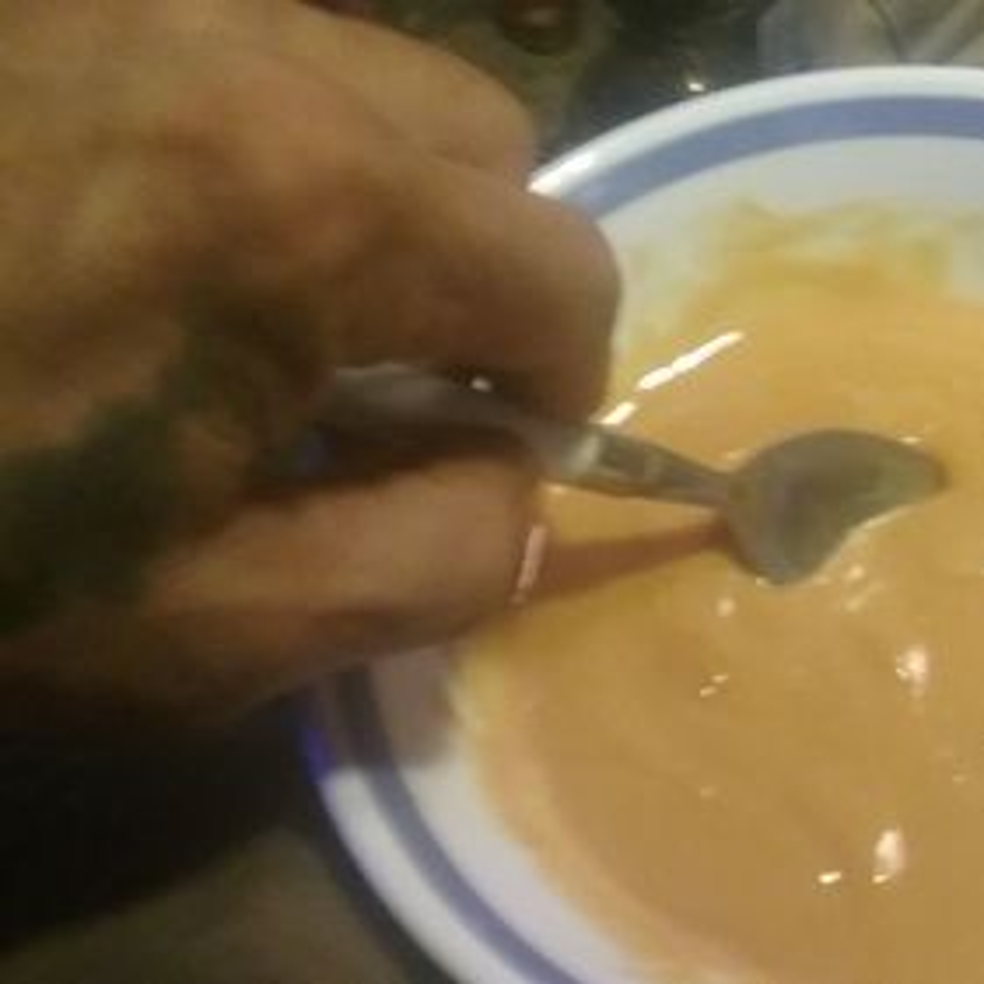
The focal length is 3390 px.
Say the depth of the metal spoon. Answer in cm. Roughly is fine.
47
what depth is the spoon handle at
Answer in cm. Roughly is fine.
45
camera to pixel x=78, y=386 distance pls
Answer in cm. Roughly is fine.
38
